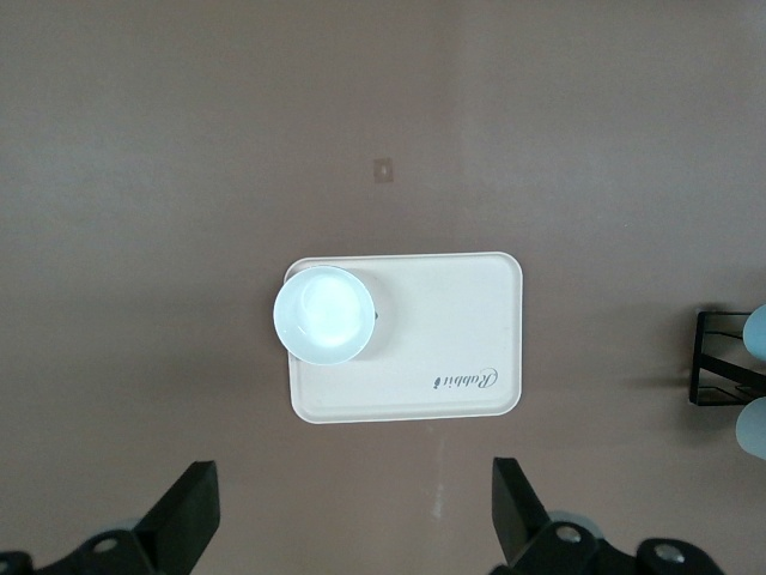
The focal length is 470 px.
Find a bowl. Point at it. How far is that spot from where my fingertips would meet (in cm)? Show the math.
Where the fingertips would meet: at (357, 468), depth ~ 16.4 cm
Bowl: at (323, 306), depth ~ 58.2 cm
Ahead = object depth - fingertip depth = 58.2 - 16.4 = 41.8 cm
Right of the fingertips ~ -6.9 cm
Down from the fingertips ~ -4.6 cm
Total distance = sqrt(ahead**2 + right**2 + down**2) = sqrt(41.8**2 + (-6.9)**2 + (-4.6)**2) = 42.6 cm
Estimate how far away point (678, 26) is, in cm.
57.5
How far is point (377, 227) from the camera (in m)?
0.59
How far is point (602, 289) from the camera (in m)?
0.62
